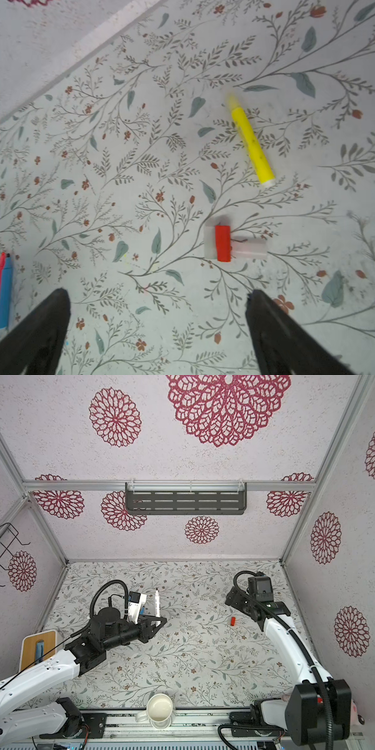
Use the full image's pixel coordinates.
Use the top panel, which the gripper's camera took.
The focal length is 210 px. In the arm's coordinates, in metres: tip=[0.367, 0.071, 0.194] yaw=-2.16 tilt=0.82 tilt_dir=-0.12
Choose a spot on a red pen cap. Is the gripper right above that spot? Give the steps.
Red pen cap: pixel (223, 243)
Going straight down, the gripper lands at: (220, 263)
Error right in the image ≈ 0.005 m
Error up in the image ≈ 0.020 m
Image right, in the arm's axes = (cos(yaw), sin(yaw)) = (cos(-2.16), sin(-2.16)) = (-0.556, -0.831)
Image up, in the arm's axes = (-sin(yaw), cos(yaw)) = (0.831, -0.556)
Move = error right × image right + error up × image up = 0.005 × (-0.556, -0.831) + 0.020 × (0.831, -0.556) = (0.014, -0.015) m
Target = tip + move = (0.367, 0.071) + (0.014, -0.015) = (0.381, 0.056) m
Distance to move = √(0.014² + (-0.015)²) = 0.021 m
Lined up (within 0.02 m)? 0.021 ≥ 0.02, so no
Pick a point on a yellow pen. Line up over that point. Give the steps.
Yellow pen: pixel (250, 146)
Going straight down, the gripper lands at: (220, 263)
Error right in the image ≈ 0.045 m
Error up in the image ≈ 0.124 m
Image right, in the arm's axes = (cos(yaw), sin(yaw)) = (cos(-2.16), sin(-2.16)) = (-0.556, -0.831)
Image up, in the arm's axes = (-sin(yaw), cos(yaw)) = (0.831, -0.556)
Move = error right × image right + error up × image up = 0.045 × (-0.556, -0.831) + 0.124 × (0.831, -0.556) = (0.078, -0.106) m
Target = tip + move = (0.367, 0.071) + (0.078, -0.106) = (0.445, -0.035) m
Distance to move = √(0.078² + (-0.106)²) = 0.132 m
Already lined up (within 0.02 m)? 0.132 ≥ 0.02, so no
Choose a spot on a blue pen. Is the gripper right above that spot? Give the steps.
Blue pen: pixel (5, 292)
Going straight down, the gripper lands at: (220, 263)
Error right in the image ≈ -0.388 m
Error up in the image ≈ -0.062 m
Image right, in the arm's axes = (cos(yaw), sin(yaw)) = (cos(-2.16), sin(-2.16)) = (-0.556, -0.831)
Image up, in the arm's axes = (-sin(yaw), cos(yaw)) = (0.831, -0.556)
Move = error right × image right + error up × image up = -0.388 × (-0.556, -0.831) + (-0.062) × (0.831, -0.556) = (0.164, 0.357) m
Target = tip + move = (0.367, 0.071) + (0.164, 0.357) = (0.531, 0.428) m
Distance to move = √(0.164² + 0.357²) = 0.393 m
Lined up (within 0.02 m)? 0.393 ≥ 0.02, so no
